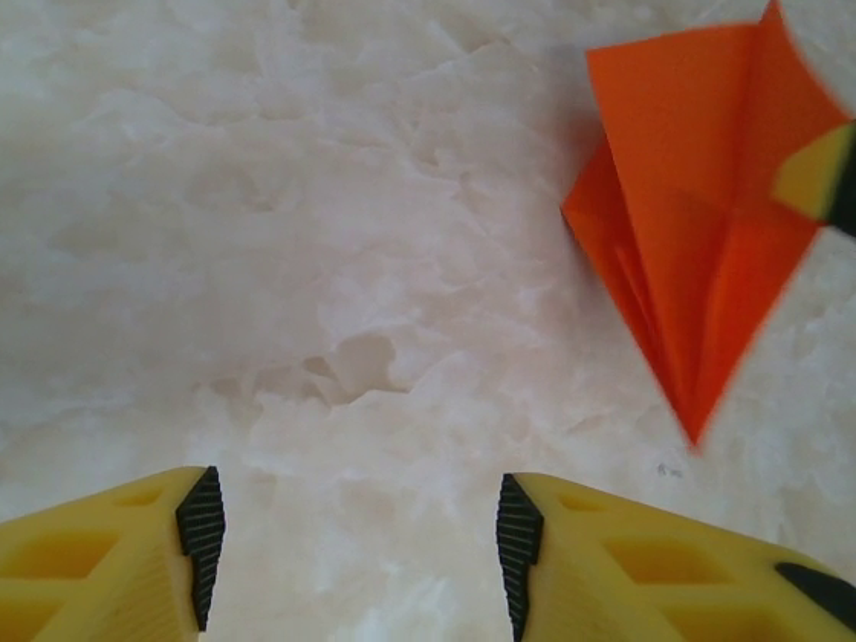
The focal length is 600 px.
<question>State the distance between the gripper fingertips and the orange paper at (x=674, y=217). [metres]</question>
<answer>0.225 m</answer>
